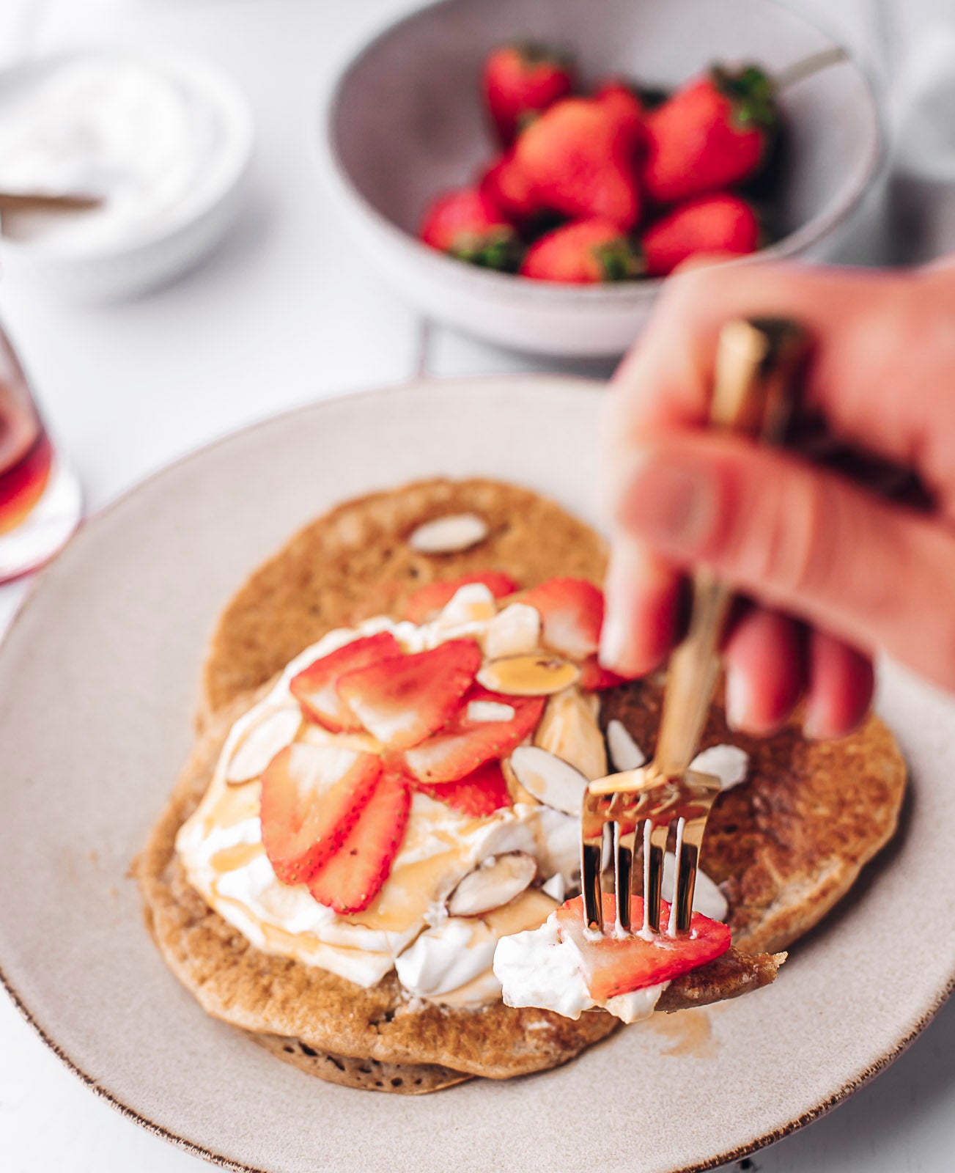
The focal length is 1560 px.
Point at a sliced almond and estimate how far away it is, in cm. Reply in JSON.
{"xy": [528, 676], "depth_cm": 33.1}
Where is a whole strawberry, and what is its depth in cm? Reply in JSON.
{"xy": [709, 134], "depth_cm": 44.2}
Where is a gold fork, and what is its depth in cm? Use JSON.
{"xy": [689, 670], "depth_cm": 24.9}
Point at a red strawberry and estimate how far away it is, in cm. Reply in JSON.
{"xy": [636, 951], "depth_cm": 29.0}
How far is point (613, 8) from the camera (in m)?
0.499
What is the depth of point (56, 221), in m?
0.466
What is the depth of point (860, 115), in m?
0.444
